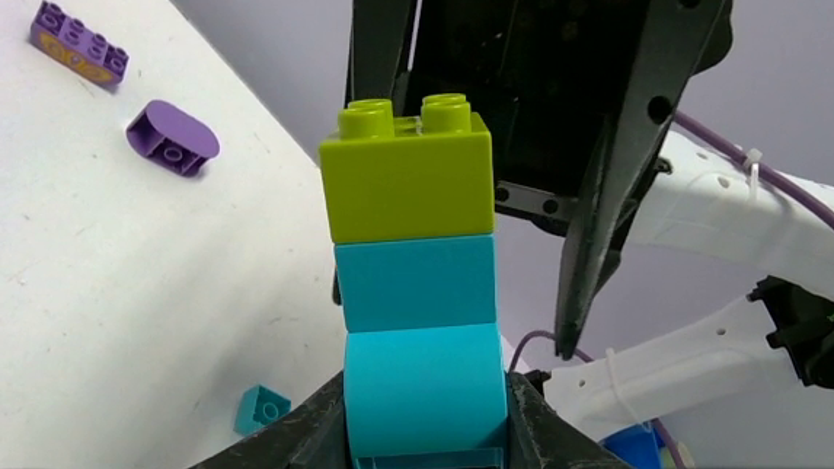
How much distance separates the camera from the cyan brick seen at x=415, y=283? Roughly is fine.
12 cm

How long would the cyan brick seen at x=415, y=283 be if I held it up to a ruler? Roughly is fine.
3 cm

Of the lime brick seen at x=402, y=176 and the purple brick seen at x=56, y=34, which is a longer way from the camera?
The purple brick

